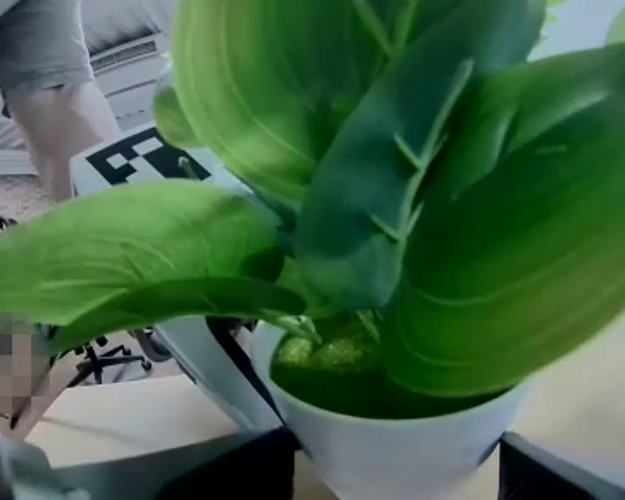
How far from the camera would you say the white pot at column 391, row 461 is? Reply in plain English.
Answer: The depth of the white pot at column 391, row 461 is 0.049 metres.
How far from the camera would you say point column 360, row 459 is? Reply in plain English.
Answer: The depth of point column 360, row 459 is 0.053 metres.
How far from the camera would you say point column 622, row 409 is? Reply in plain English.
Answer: The depth of point column 622, row 409 is 0.077 metres.
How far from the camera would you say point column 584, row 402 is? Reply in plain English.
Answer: The depth of point column 584, row 402 is 0.100 metres.
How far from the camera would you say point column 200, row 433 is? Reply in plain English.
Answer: The depth of point column 200, row 433 is 0.166 metres.
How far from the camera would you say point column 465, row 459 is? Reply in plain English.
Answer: The depth of point column 465, row 459 is 0.048 metres.
